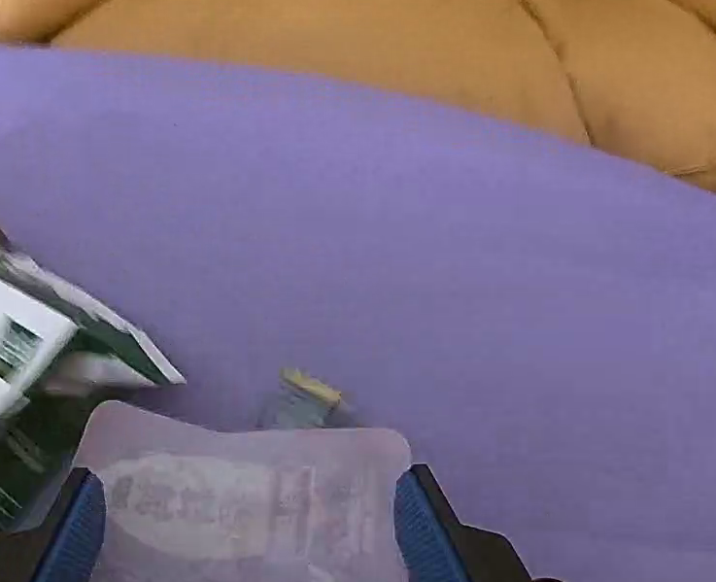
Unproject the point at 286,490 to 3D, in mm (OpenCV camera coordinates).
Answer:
(-15, 44, 127)

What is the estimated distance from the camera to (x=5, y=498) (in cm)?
11.8

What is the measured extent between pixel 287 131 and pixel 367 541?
0.529 ft

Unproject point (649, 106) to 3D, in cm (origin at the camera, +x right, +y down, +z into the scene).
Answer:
(19.5, -12.1, 35.0)

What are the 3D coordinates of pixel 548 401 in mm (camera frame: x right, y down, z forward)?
(52, 29, 156)

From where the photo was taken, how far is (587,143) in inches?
14.17

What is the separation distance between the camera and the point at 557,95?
36.4 cm

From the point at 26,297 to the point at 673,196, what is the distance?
0.745 ft

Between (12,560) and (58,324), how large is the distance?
0.068 metres

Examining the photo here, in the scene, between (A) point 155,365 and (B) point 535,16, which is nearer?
(A) point 155,365

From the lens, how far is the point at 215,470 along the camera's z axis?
0.128m

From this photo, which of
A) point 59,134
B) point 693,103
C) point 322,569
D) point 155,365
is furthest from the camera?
point 693,103

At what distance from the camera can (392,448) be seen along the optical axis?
137mm

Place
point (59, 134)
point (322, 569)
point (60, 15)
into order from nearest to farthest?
1. point (322, 569)
2. point (59, 134)
3. point (60, 15)

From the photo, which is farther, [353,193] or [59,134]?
[59,134]

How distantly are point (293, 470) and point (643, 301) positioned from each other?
0.124 meters

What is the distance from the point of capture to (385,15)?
1.365ft

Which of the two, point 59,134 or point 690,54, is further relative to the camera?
point 690,54

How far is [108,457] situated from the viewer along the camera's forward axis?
0.414ft

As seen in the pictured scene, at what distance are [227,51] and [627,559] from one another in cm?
36.7

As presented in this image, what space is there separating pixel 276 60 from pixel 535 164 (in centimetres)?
21.4

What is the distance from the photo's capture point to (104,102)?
0.248 m

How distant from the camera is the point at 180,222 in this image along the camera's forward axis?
0.643 ft
